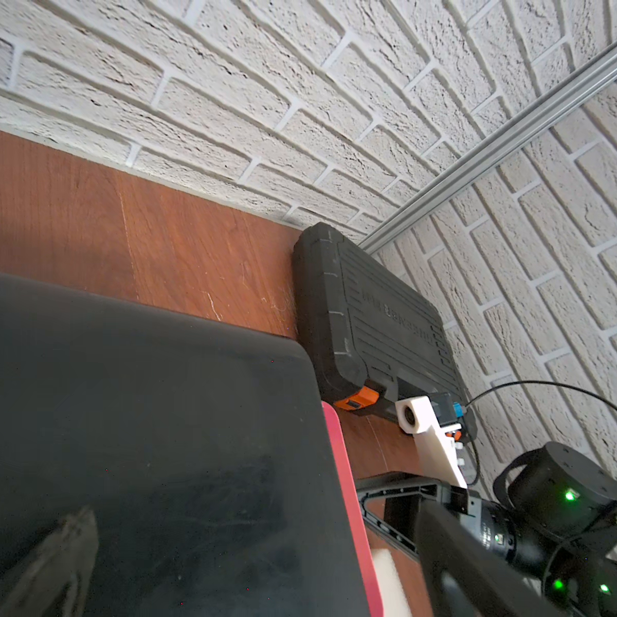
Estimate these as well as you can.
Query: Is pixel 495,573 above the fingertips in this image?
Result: no
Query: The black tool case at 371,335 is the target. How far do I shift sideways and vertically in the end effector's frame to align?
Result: right: 6.3 in, down: 6.1 in
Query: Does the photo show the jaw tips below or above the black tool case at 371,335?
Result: below
